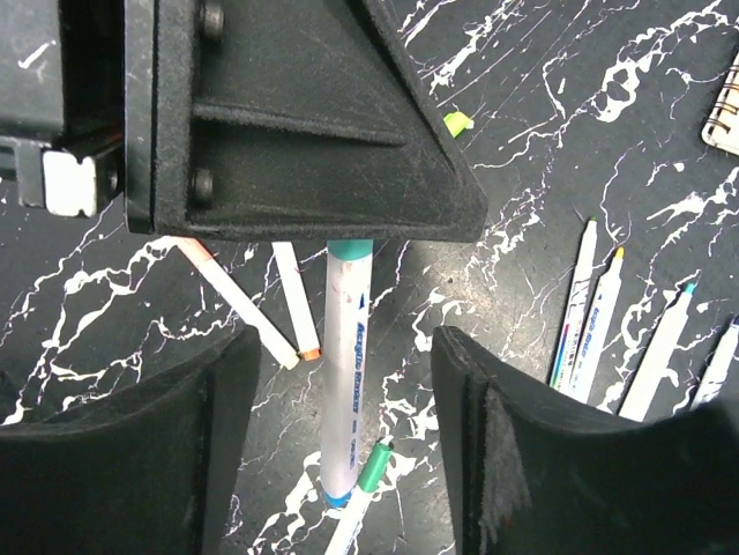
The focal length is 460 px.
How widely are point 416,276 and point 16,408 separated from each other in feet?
0.998

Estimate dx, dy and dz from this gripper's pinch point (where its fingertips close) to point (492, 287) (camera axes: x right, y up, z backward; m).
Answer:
(0.088, 0.013, -0.147)

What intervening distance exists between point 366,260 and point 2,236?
34.3 centimetres

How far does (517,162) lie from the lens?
0.297m

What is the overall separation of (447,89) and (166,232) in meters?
0.265

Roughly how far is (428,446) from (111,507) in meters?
0.260

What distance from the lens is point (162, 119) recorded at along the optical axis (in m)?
0.075

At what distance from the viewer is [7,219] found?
0.332 meters

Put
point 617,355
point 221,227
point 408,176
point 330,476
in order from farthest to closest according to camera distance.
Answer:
point 617,355, point 330,476, point 408,176, point 221,227

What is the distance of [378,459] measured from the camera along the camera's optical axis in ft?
0.961

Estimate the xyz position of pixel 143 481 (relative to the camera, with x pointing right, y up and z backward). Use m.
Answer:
(-0.033, -0.029, -0.066)

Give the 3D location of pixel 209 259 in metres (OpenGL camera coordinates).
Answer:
(-0.110, 0.015, -0.310)

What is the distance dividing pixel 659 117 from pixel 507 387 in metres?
0.285

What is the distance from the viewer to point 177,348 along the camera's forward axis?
1.037 ft

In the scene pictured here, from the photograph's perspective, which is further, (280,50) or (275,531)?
(275,531)

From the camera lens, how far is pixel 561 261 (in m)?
0.293

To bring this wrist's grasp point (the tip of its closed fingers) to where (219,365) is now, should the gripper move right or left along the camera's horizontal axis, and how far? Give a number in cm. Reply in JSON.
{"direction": "left", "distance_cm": 2.6}

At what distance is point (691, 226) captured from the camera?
0.937 feet

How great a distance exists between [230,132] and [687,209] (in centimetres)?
30.1

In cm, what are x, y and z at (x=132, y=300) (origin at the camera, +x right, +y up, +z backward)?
(-16.9, -1.3, -32.1)

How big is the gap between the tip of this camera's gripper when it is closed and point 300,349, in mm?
157

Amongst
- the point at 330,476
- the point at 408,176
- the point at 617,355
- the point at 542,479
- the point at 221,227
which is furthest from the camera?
the point at 617,355

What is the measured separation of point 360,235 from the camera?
108 millimetres

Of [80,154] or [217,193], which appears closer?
[80,154]

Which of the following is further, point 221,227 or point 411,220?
point 411,220

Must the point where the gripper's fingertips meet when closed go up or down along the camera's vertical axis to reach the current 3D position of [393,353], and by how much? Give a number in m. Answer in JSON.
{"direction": "down", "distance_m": 0.030}

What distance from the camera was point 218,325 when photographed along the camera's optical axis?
31.4 cm
